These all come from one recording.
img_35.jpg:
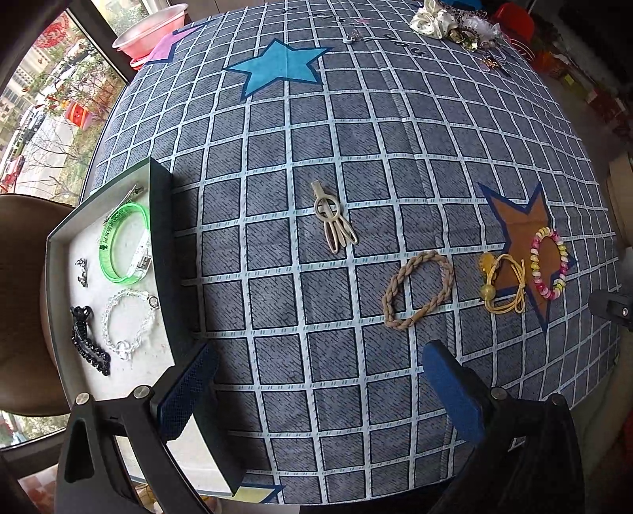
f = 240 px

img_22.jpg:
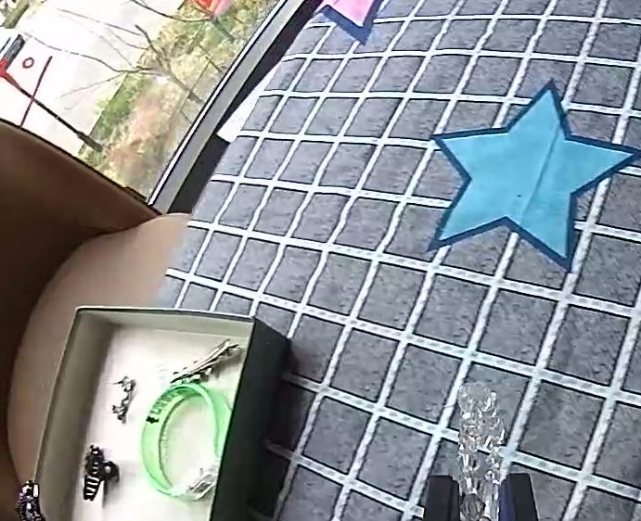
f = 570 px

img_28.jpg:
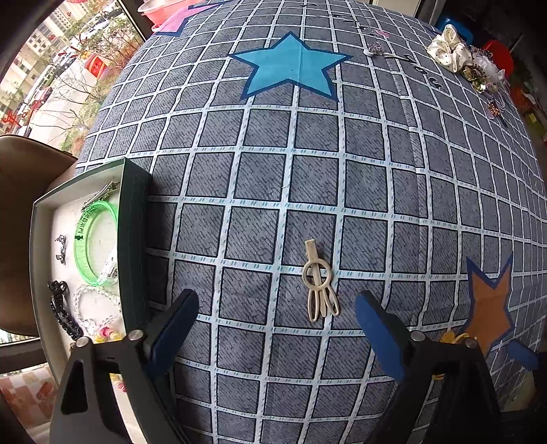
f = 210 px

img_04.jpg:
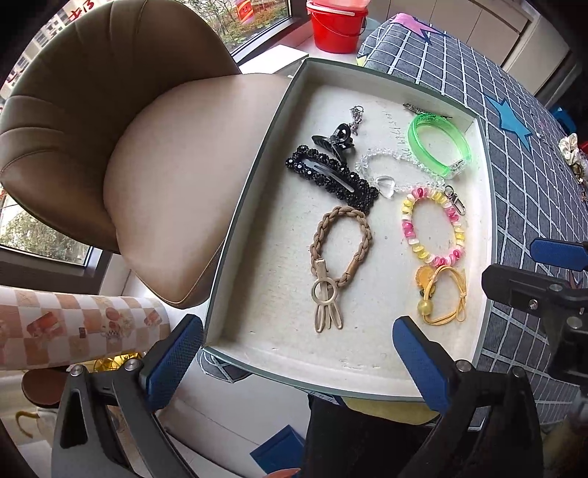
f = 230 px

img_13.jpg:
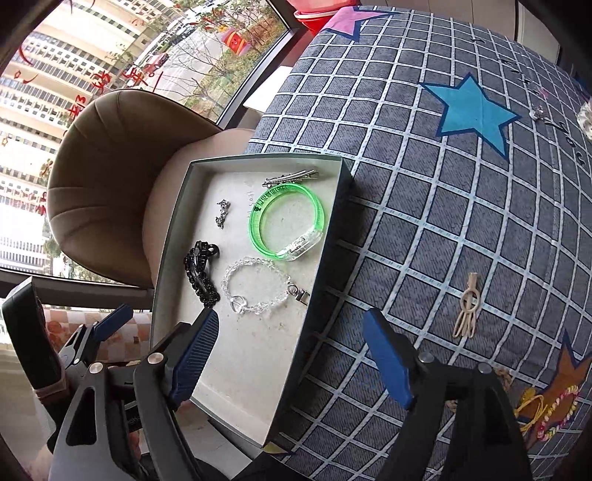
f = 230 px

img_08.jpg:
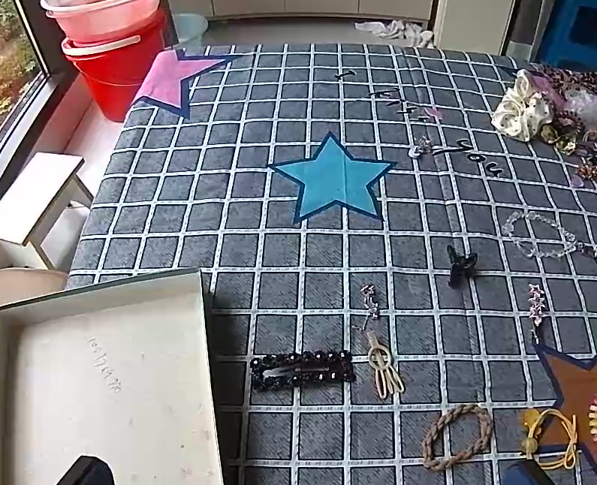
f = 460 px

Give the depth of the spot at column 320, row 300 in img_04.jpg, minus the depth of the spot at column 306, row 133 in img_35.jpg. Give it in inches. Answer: -1 inch
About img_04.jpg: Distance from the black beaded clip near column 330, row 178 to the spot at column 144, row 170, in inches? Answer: 15 inches
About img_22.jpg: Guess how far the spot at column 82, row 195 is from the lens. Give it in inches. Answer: 29 inches
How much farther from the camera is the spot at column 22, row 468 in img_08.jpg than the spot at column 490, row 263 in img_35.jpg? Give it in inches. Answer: 6 inches
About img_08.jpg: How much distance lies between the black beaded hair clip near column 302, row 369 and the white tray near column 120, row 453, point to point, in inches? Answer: 6 inches
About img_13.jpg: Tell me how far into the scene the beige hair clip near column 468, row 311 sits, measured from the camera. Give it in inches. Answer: 6 inches
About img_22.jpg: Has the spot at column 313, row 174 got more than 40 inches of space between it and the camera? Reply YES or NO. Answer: NO
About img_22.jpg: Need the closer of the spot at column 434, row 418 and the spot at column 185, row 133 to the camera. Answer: The spot at column 434, row 418
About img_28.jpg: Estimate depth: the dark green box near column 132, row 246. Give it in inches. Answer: 5 inches
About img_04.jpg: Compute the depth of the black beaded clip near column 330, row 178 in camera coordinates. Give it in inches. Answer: 7 inches
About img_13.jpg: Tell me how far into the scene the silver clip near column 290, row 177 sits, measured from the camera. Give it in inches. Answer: 9 inches
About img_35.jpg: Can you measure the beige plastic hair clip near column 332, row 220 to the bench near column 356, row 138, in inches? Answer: 3 inches
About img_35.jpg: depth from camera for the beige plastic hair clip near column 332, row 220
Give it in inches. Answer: 7 inches
